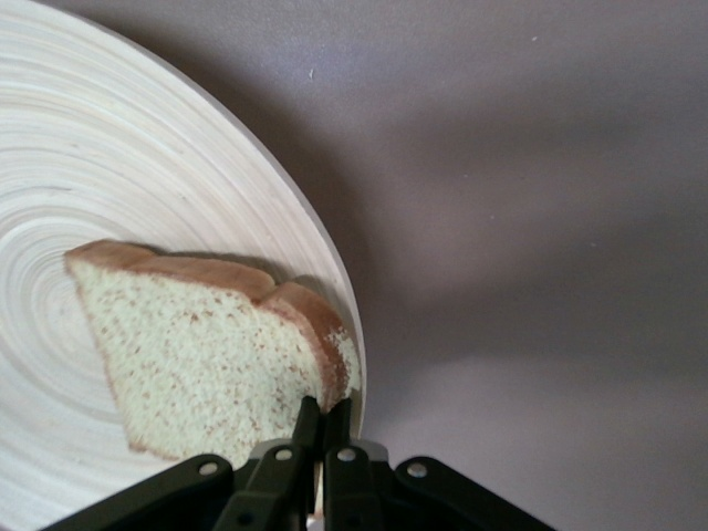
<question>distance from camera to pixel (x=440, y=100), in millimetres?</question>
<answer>169 millimetres.</answer>
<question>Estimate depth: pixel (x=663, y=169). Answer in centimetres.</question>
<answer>16.7 centimetres.</answer>
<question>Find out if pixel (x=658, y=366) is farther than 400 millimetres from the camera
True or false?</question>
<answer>False.</answer>
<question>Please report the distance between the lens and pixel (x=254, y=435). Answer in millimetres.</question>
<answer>171 millimetres.</answer>
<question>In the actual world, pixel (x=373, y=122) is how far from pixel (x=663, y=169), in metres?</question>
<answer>0.116 metres.</answer>
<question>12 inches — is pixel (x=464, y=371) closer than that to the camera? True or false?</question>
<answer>True.</answer>
